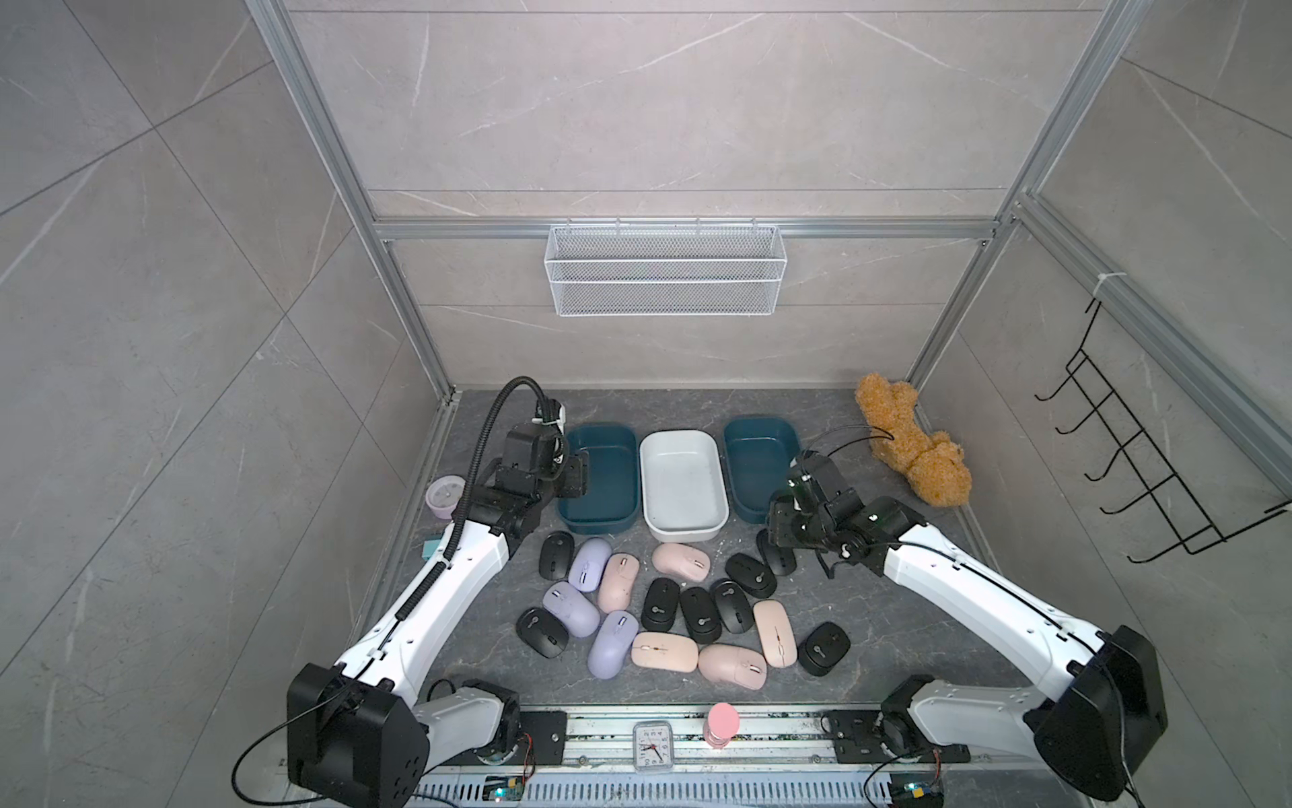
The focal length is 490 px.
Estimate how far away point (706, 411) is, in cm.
119.0
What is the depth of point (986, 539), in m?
1.025
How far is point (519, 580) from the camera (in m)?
0.920
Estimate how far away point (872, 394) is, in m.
1.043
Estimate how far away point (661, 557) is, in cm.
93.3
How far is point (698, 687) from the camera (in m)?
0.799
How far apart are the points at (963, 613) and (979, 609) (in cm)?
2.5
